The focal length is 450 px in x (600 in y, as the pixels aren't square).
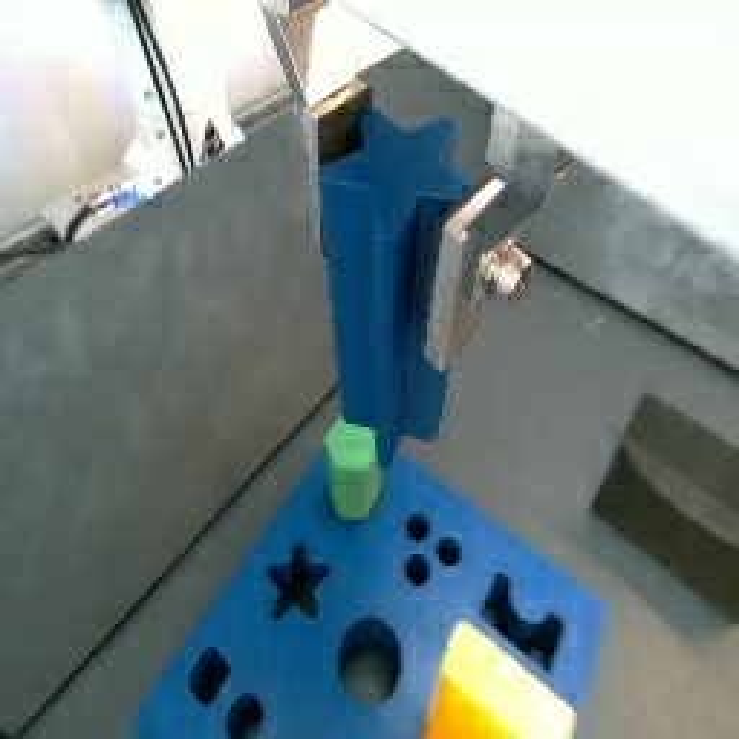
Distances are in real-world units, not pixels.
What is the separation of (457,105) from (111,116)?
0.600 metres

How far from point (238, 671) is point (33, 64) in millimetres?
754

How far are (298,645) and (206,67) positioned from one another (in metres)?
0.478

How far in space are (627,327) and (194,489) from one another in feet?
1.632

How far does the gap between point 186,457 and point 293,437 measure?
10.6cm

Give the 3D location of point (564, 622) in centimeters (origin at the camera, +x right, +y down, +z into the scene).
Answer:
(14.0, 12.9, 30.8)

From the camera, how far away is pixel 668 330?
1.701 ft

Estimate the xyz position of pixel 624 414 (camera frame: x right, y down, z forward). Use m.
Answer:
(0.274, 0.033, 0.466)

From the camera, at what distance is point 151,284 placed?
1.256 feet

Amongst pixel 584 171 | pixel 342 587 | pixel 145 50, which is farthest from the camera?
pixel 584 171

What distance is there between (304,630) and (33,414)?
230mm

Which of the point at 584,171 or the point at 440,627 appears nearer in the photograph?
the point at 440,627

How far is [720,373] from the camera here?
19.45 inches

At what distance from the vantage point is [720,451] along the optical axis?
403 mm

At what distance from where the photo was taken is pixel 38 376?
1.086ft

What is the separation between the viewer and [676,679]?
1.094 ft

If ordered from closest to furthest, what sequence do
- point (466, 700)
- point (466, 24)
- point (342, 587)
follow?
point (466, 24)
point (466, 700)
point (342, 587)

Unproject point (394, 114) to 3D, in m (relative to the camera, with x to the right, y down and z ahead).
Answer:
(0.040, -0.235, 0.547)

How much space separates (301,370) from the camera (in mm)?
460

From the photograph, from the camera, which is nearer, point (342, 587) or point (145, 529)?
point (342, 587)

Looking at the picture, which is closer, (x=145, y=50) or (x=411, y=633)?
(x=411, y=633)

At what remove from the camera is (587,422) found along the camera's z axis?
46.2 centimetres

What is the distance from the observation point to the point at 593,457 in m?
0.438
